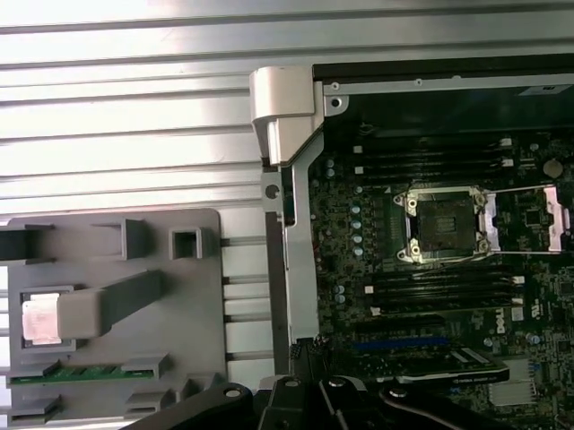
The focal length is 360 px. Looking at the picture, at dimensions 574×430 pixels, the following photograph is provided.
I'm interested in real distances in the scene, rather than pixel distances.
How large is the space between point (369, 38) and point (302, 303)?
30.7 centimetres

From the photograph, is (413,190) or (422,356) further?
(413,190)

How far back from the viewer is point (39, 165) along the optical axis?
371 mm

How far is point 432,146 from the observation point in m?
0.358

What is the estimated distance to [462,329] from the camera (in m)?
0.354

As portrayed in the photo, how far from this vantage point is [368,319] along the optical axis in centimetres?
35.2

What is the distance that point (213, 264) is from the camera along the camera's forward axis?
1.201 ft

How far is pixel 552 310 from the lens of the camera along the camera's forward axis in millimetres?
357

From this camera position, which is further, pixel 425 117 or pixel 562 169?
pixel 562 169

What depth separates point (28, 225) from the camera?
32.9cm

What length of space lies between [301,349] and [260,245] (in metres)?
0.220

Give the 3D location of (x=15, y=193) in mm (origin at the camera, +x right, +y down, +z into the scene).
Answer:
(-285, -27, 371)

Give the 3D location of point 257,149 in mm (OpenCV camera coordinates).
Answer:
(-29, -74, 374)

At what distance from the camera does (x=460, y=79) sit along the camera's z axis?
0.684ft

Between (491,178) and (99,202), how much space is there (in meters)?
0.406

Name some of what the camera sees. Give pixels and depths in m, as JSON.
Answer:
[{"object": "cpu", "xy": [39, 320], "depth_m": 0.344}]

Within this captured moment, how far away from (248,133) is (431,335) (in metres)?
0.278

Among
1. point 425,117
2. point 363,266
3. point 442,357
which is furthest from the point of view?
point 363,266
